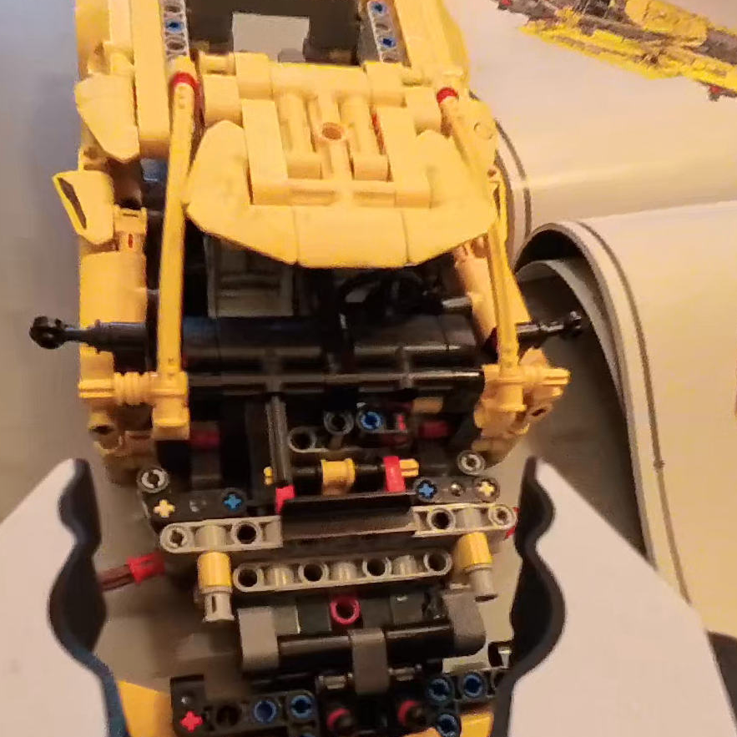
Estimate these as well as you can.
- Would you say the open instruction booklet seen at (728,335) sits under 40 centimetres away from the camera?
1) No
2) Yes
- 2
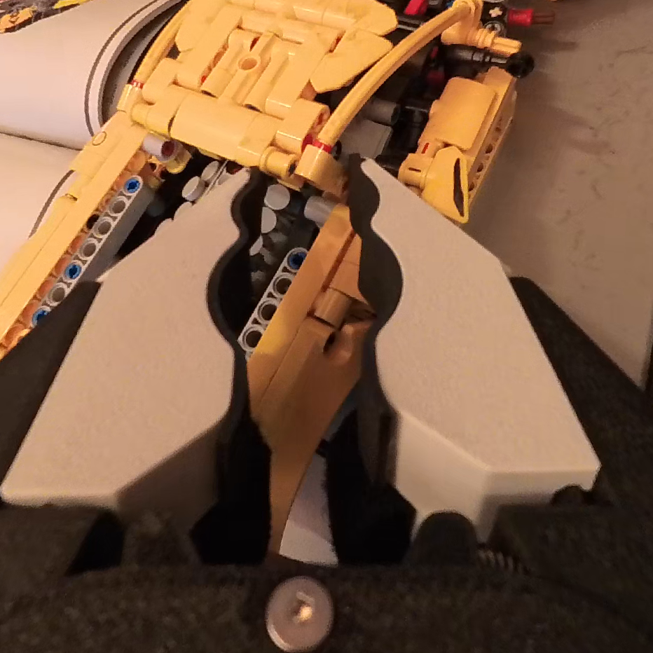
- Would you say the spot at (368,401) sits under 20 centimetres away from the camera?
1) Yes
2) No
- 1
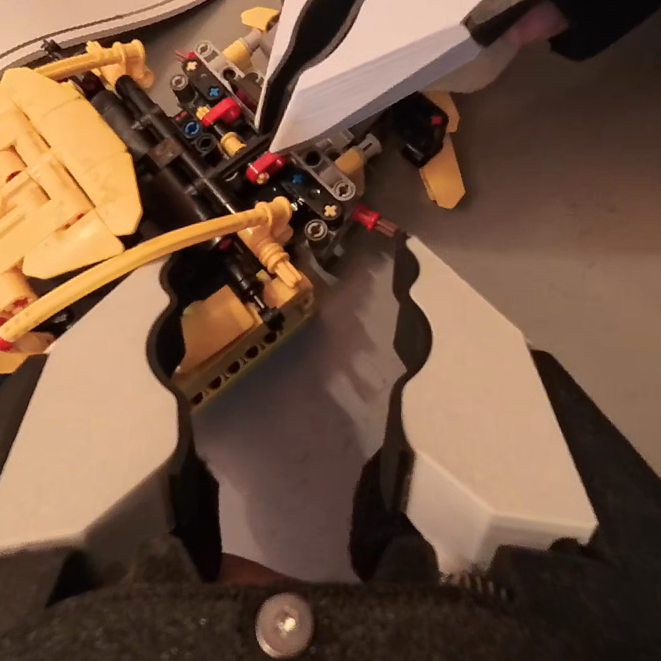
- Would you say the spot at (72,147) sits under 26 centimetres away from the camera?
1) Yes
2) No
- 1
